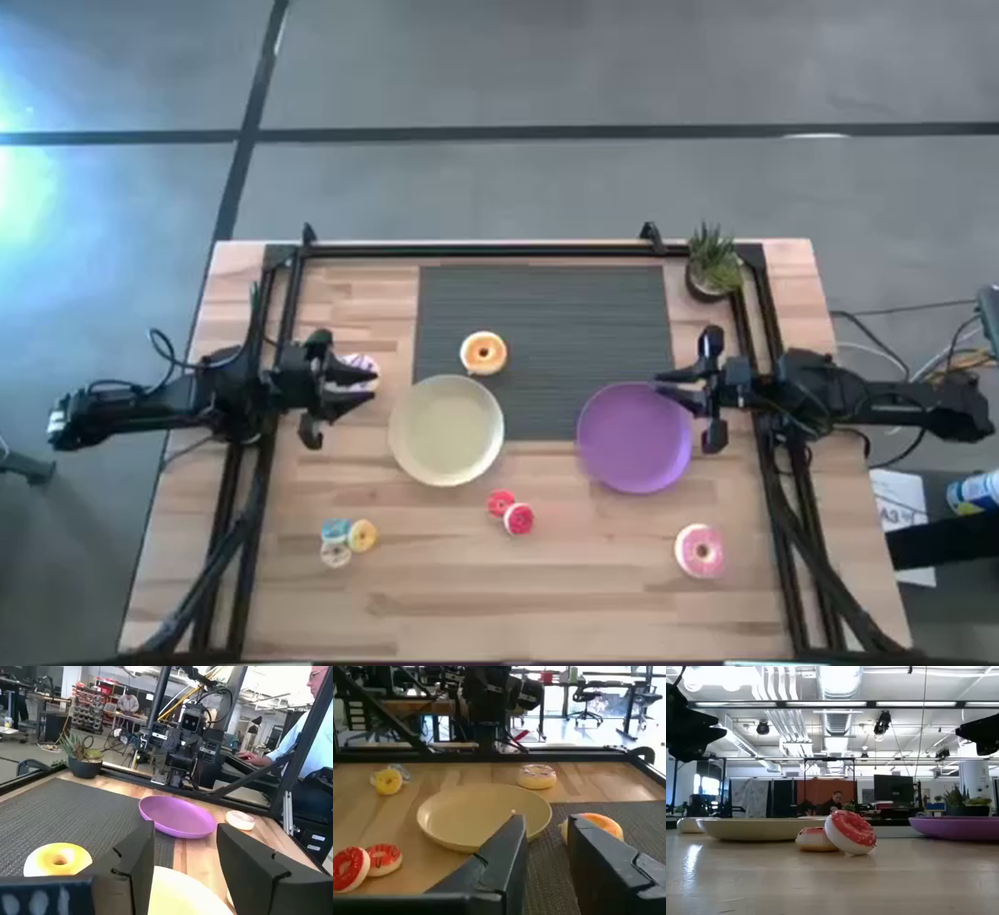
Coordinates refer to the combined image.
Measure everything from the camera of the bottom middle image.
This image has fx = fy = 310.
Hey, which is nearer the camera, the whitish donut at (537, 776) or the surface at (451, 878)?
The surface at (451, 878) is closer.
Tell which is farther away: the surface at (363, 891) or the surface at (560, 696).
That's the surface at (560, 696).
In this image, which is closer: the surface at (418, 739) or the surface at (401, 841)?
Pretty sure it's the surface at (401, 841).
